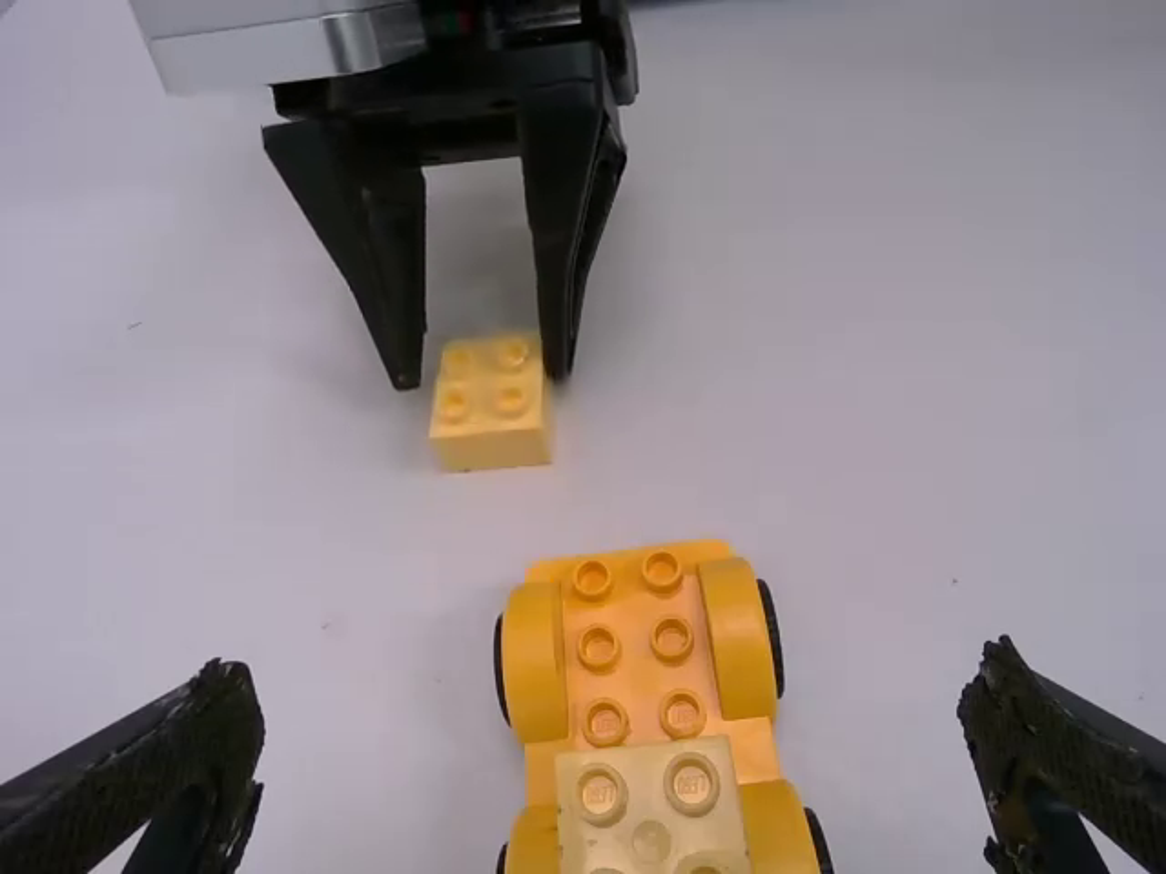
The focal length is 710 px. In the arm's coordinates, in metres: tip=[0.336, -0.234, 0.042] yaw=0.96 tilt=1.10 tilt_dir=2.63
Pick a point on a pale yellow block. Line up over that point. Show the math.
Pale yellow block: at (651, 820)
Spot straight below the gripper: (644, 765)
Offset right in the image ≈ 0.000 m
Offset up in the image ≈ -0.009 m
Image right, in the arm's axes = (cos(yaw), sin(yaw)) = (cos(0.96), sin(0.96)) = (0.574, 0.819)
Image up, in the arm's axes = (-sin(yaw), cos(yaw)) = (-0.819, 0.574)
Move = offset right × image right + offset up × image up = 0.000 × (0.574, 0.819) + (-0.009) × (-0.819, 0.574) = (0.007, -0.005) m
Goal = tip + move = (0.336, -0.234) + (0.007, -0.005) = (0.343, -0.239) m
Length of the move = √(0.007² + (-0.005)²) = 0.009 m
Lined up before moving (within 0.02 m)? 0.009 < 0.02, so yes
